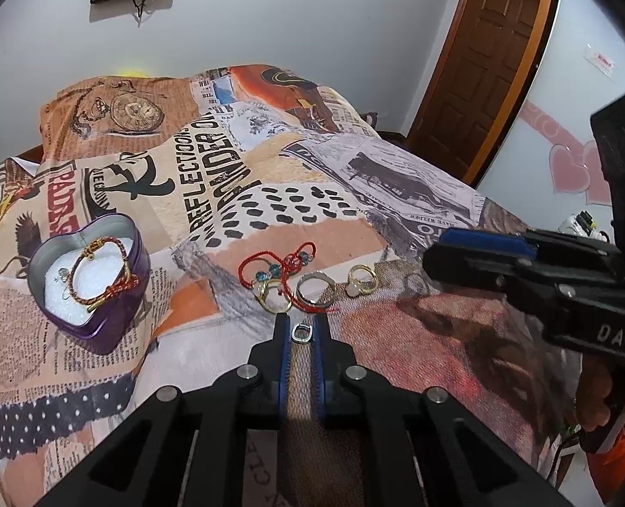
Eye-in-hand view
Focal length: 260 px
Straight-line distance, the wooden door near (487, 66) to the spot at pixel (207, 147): 202 cm.
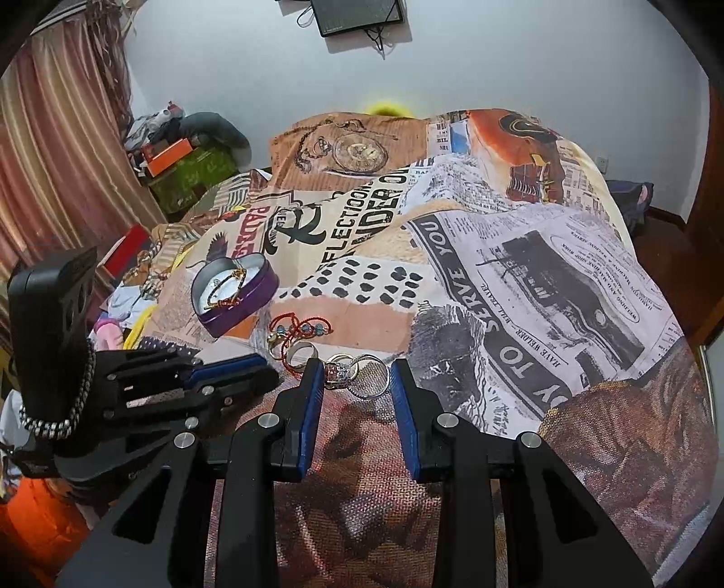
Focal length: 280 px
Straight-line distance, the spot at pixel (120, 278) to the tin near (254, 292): 115 cm.
